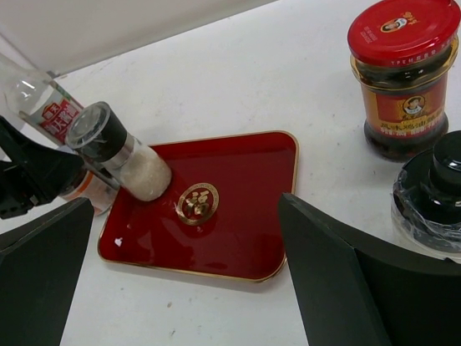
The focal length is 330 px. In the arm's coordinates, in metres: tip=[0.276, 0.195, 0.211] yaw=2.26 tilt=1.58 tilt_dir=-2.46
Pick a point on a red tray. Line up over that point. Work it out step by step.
Red tray: at (213, 224)
Going straight down, the gripper lands at: (301, 311)
Offset right in the picture ≈ -0.075 m
Offset up in the picture ≈ 0.101 m
Picture right, in the arm's axes = (cos(yaw), sin(yaw)) = (cos(2.26), sin(2.26)) = (-0.636, 0.772)
Picture up, in the arm's axes = (-sin(yaw), cos(yaw)) = (-0.772, -0.636)
Move = offset right × picture right + offset up × picture up = -0.075 × (-0.636, 0.772) + 0.101 × (-0.772, -0.636) = (-0.030, -0.122) m
Goal = tip + move = (0.276, 0.195) + (-0.030, -0.122) = (0.246, 0.073) m
Length of the move = √((-0.030)² + (-0.122)²) = 0.126 m
Lined up already (within 0.02 m)? 0.126 ≥ 0.02, so no
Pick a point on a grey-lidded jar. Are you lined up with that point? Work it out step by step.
Grey-lidded jar: at (98, 135)
Going straight down, the gripper lands at: (301, 311)
Offset right in the picture ≈ -0.136 m
Offset up in the picture ≈ 0.155 m
Picture right, in the arm's axes = (cos(yaw), sin(yaw)) = (cos(2.26), sin(2.26)) = (-0.636, 0.772)
Picture up, in the arm's axes = (-sin(yaw), cos(yaw)) = (-0.772, -0.636)
Move = offset right × picture right + offset up × picture up = -0.136 × (-0.636, 0.772) + 0.155 × (-0.772, -0.636) = (-0.033, -0.204) m
Goal = tip + move = (0.276, 0.195) + (-0.033, -0.204) = (0.243, -0.009) m
Length of the move = √((-0.033)² + (-0.204)²) = 0.207 m
Lined up (within 0.02 m)? 0.207 ≥ 0.02, so no
